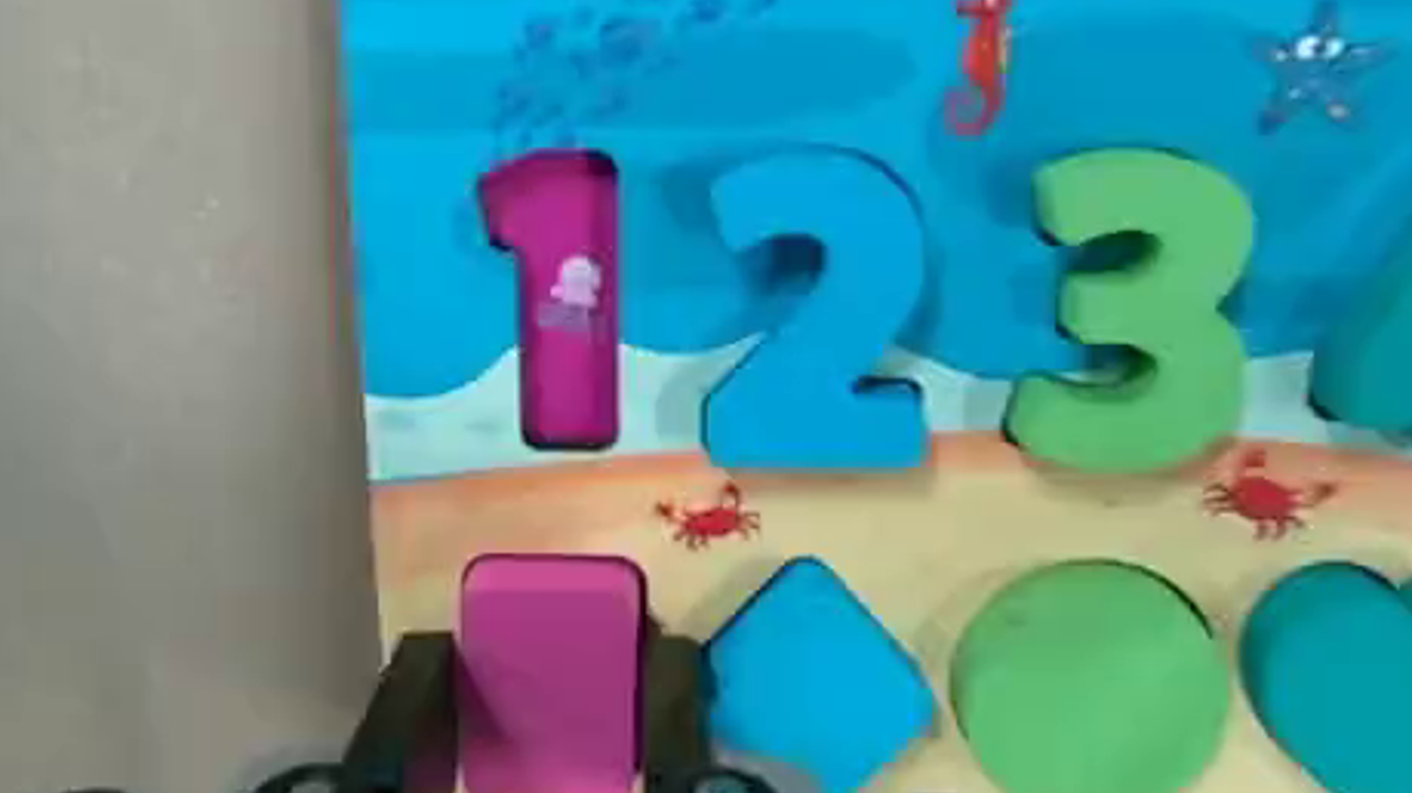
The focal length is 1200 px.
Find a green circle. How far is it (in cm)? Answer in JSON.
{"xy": [1093, 693], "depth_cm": 15.2}
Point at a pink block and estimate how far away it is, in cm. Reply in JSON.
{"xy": [555, 625], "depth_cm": 14.8}
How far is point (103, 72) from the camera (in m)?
0.149
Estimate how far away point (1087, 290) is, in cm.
13.8
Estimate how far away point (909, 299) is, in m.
0.139
